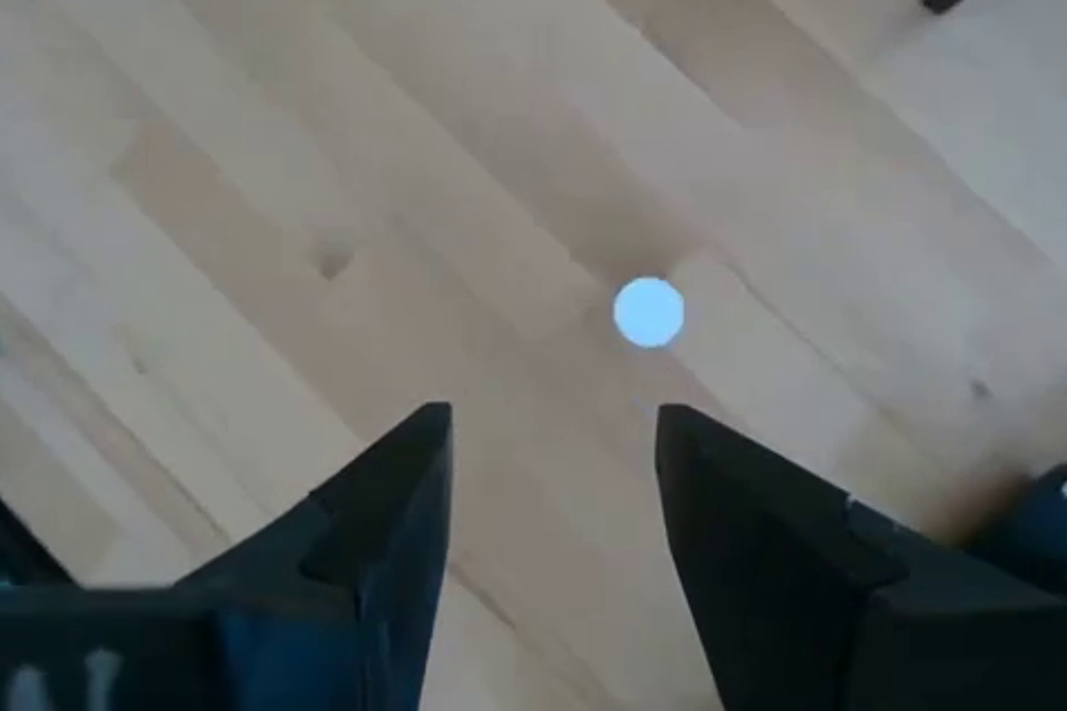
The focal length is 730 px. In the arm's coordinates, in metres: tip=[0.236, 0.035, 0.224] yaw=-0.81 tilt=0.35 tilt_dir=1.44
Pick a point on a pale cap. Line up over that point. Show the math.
Pale cap: pixel (648, 312)
Going straight down, the gripper lands at: (622, 315)
Gap right in the image ≈ 0.010 m
Gap up in the image ≈ 0.002 m
Image right, in the arm's axes = (cos(yaw), sin(yaw)) = (cos(-0.81), sin(-0.81)) = (0.689, -0.724)
Image up, in the arm's axes = (-sin(yaw), cos(yaw)) = (0.724, 0.689)
Move = gap right × image right + gap up × image up = 0.010 × (0.689, -0.724) + 0.002 × (0.724, 0.689) = (0.008, -0.006) m
New position = tip + move = (0.236, 0.035) + (0.008, -0.006) = (0.244, 0.029) m
Distance to move = √(0.008² + (-0.006)²) = 0.010 m
Lined up before moving (within 0.02 m)? 0.010 < 0.02, so yes
